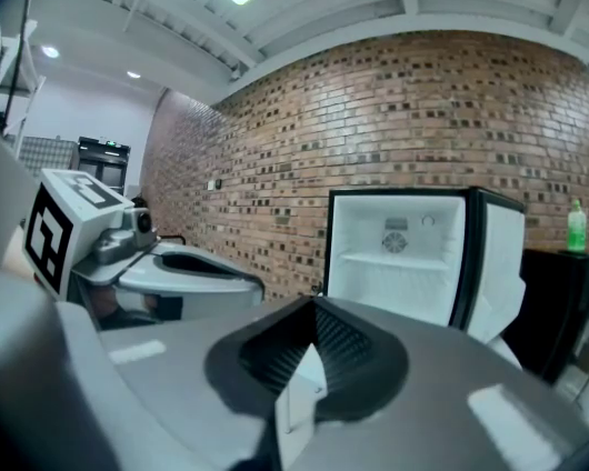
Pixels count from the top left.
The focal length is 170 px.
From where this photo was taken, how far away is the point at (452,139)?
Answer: 20.8in
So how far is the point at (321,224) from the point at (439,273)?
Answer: 25.6in
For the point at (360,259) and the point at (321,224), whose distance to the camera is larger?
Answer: The point at (321,224)
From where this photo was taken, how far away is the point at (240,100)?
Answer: 55.5in
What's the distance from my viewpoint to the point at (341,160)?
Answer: 34.6in
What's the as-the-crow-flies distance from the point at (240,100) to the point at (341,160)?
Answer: 55.4in
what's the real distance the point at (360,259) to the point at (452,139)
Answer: 30.5in
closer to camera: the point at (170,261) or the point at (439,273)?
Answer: The point at (170,261)
